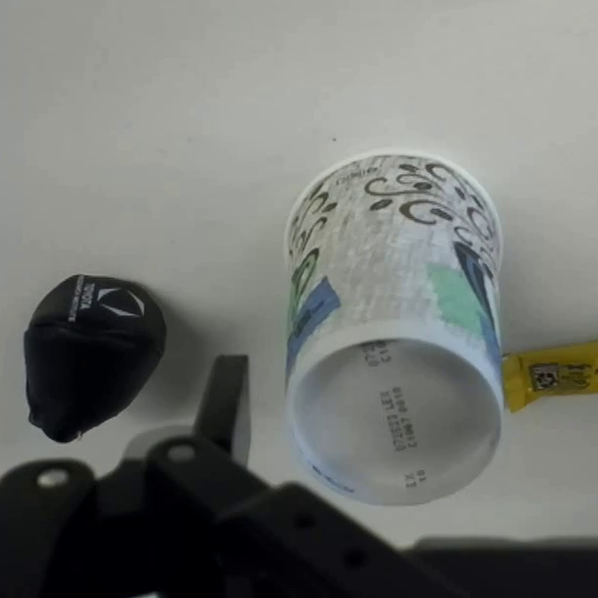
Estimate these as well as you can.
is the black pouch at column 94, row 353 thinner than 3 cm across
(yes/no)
No

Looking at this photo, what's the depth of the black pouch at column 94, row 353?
Around 27.3 cm

